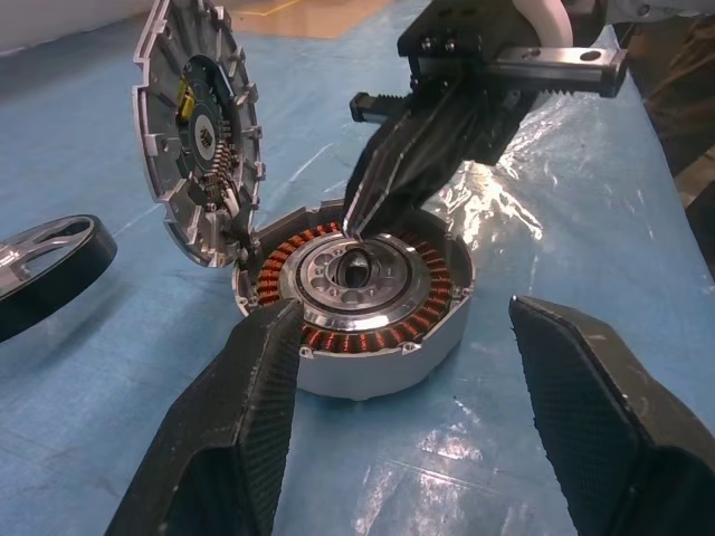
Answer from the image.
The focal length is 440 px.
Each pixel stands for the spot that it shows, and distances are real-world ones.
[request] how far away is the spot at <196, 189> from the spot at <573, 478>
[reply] Approximately 5.1 in.
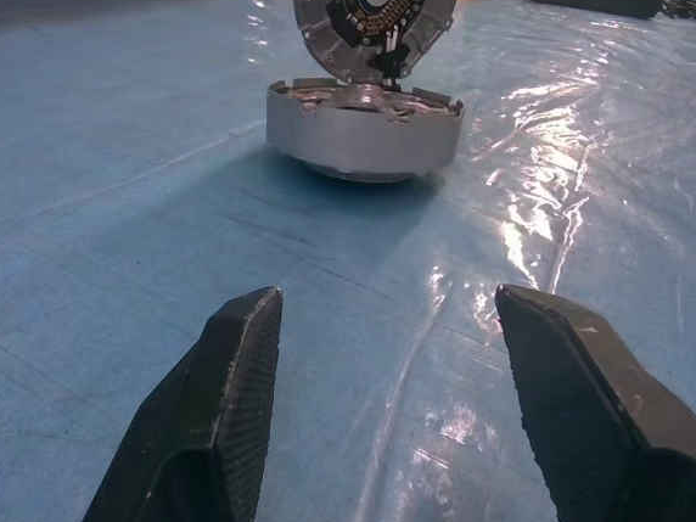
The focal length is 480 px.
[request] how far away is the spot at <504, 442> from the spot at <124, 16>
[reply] Approximately 19.9 in.
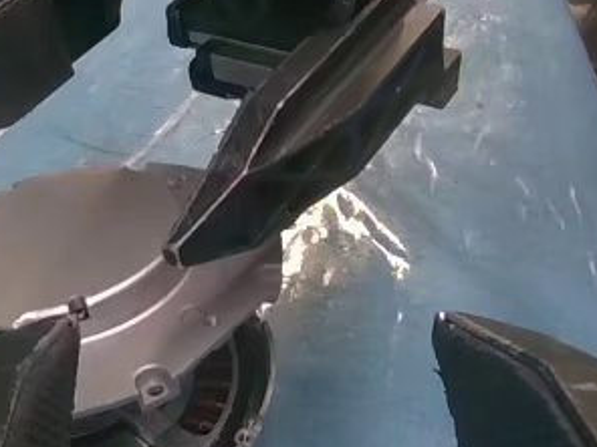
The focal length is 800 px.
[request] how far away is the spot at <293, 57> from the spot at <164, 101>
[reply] Approximately 7.3 in.
